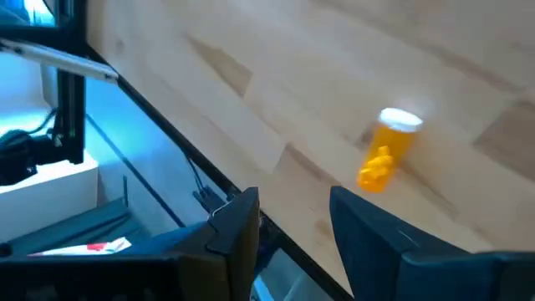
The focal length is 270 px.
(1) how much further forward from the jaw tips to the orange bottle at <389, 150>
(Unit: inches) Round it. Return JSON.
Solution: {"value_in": 4}
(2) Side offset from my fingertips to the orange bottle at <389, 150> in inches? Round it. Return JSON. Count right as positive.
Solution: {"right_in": 3}
